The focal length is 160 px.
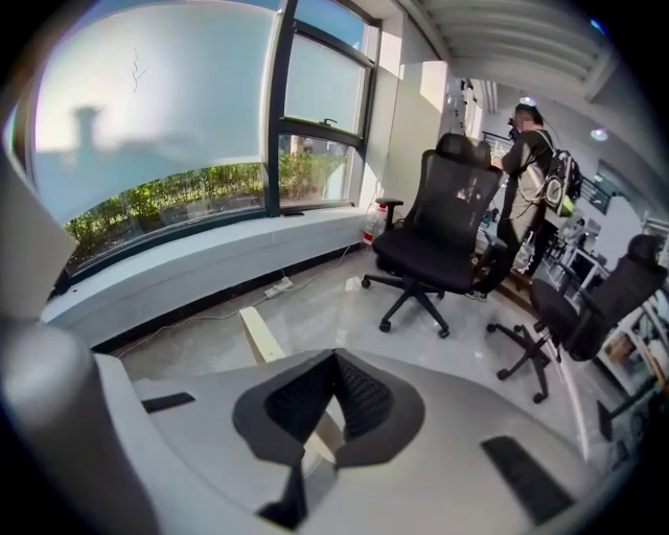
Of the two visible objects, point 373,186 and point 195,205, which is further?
point 373,186

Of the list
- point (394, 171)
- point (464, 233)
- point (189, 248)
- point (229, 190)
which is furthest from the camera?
point (394, 171)

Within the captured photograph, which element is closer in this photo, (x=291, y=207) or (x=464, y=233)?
(x=464, y=233)

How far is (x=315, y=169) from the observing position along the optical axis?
123.4 cm

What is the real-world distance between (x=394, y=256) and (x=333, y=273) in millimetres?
616

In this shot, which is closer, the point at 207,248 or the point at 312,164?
the point at 207,248

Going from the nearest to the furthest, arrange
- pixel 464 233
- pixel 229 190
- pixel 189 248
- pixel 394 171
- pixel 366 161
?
pixel 189 248 < pixel 464 233 < pixel 229 190 < pixel 394 171 < pixel 366 161

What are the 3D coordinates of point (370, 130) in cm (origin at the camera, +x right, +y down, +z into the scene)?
(31.8, -131.6, 116.4)

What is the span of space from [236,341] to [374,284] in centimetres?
97.0

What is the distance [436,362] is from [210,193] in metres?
1.692

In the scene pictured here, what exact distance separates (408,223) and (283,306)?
0.966m

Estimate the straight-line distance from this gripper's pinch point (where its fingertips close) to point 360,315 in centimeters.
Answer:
86.5

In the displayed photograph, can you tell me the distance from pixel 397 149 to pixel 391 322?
4.417 ft

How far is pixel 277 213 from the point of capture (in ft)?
3.592

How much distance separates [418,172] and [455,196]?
0.429m

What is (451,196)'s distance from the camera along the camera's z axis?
773 millimetres

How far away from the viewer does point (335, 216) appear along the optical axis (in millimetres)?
1228

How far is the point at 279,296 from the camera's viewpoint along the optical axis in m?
0.986

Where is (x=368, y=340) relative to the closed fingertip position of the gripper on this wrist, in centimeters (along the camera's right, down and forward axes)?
(17.8, 31.5, 68.9)

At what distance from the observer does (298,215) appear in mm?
1162

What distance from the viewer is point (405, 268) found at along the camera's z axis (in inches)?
26.45

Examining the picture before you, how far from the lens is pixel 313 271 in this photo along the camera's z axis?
124.1 centimetres

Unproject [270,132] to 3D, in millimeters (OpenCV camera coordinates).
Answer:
(-415, -875, 759)

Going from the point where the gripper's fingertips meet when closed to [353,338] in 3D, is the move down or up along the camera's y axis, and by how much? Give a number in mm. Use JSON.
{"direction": "down", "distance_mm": 301}

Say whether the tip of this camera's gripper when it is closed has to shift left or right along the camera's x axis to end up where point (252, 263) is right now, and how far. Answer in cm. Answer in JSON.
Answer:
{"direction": "left", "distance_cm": 50.5}

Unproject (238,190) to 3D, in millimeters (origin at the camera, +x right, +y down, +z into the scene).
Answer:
(-681, -564, 931)

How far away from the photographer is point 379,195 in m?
1.361
